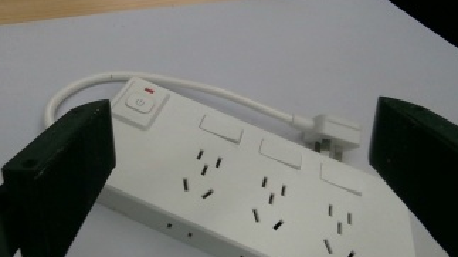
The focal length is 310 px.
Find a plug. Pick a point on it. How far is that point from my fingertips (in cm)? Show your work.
Where the fingertips would meet: pixel (236, 115), depth ≈ 11.4 cm
Plug: pixel (333, 135), depth ≈ 22.8 cm
Forward = object depth - fingertip depth = 22.8 - 11.4 = 11.4 cm
Right of the fingertips ≈ 8.2 cm
Down from the fingertips ≈ 2.2 cm
Straight-line distance = sqrt(forward^2 + right^2 + down^2) = sqrt(11.4^2 + 8.2^2 + 2.2^2) = 14.2 cm
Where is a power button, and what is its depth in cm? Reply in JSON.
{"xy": [139, 102], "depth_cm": 21.0}
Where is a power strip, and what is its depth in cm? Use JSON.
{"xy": [258, 200], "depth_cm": 18.4}
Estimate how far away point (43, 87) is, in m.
0.234
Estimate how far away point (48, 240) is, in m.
0.065
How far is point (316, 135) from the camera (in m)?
0.237
